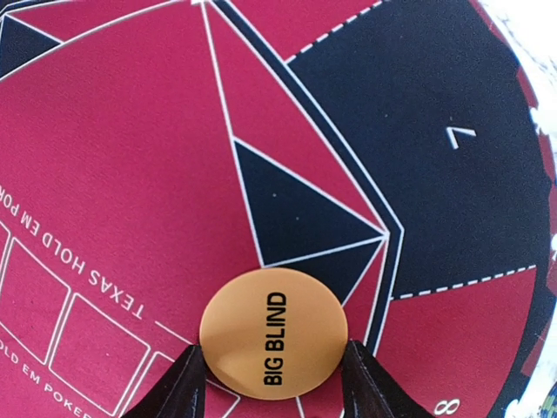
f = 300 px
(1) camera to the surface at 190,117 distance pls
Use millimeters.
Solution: 93 mm
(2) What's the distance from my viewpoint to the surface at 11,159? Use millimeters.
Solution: 90 mm
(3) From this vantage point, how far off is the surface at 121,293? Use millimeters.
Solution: 93 mm
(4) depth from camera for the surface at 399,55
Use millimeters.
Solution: 94 mm
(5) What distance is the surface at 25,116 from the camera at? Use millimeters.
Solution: 90 mm
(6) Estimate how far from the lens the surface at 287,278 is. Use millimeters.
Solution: 91 mm
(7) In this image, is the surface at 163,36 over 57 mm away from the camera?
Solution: yes
